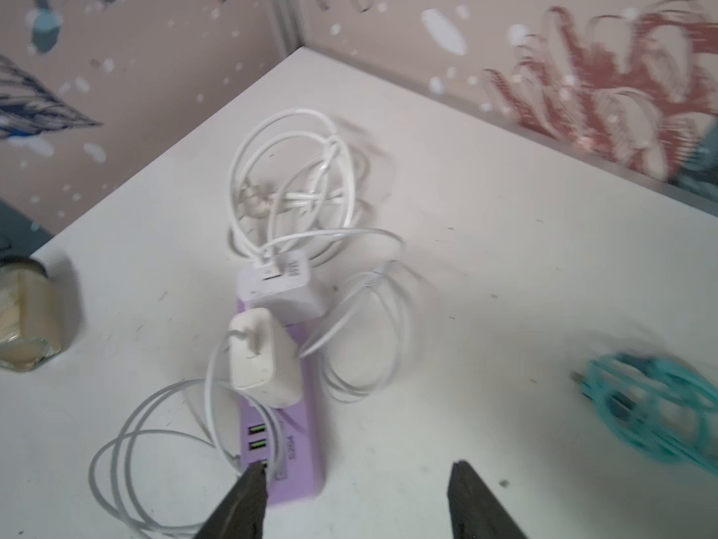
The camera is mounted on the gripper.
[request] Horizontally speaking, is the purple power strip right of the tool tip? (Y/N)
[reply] N
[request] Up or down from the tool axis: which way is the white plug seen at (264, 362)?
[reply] down
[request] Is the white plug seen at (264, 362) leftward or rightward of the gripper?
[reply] left
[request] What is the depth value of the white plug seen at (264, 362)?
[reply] 0.19 metres
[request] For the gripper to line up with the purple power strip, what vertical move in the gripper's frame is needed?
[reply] down: 0.11 metres
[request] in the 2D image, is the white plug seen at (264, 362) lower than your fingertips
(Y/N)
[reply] N
